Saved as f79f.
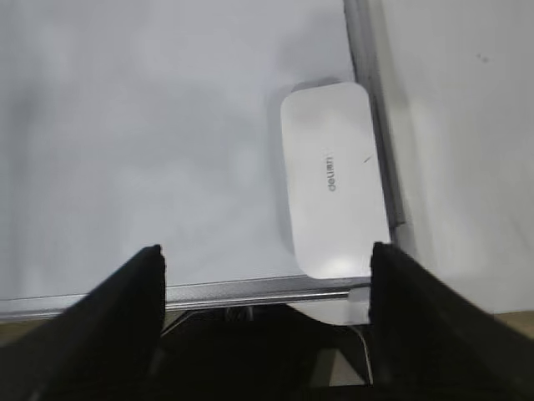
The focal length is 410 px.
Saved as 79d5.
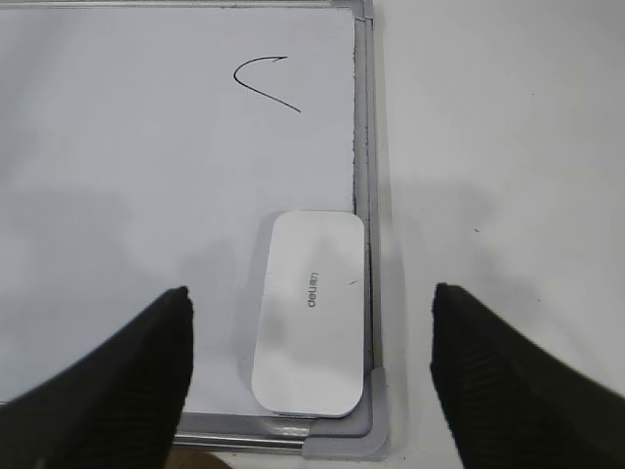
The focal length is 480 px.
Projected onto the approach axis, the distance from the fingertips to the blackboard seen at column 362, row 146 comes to 28.7 cm.
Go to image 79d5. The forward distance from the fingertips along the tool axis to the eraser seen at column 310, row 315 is 13.0 cm.
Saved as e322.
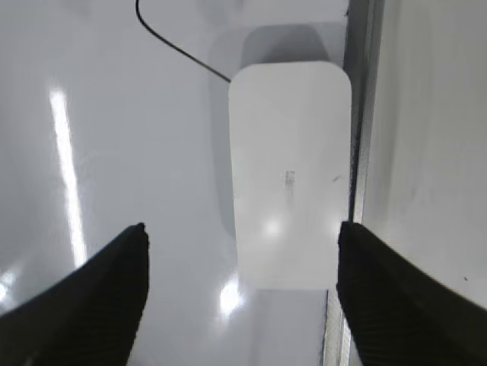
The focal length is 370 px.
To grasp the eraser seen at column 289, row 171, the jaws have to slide right.
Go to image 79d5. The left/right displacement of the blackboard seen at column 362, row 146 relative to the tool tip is 4.9 cm to the right.
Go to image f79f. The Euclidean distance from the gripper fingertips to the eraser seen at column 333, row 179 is 15.3 cm.
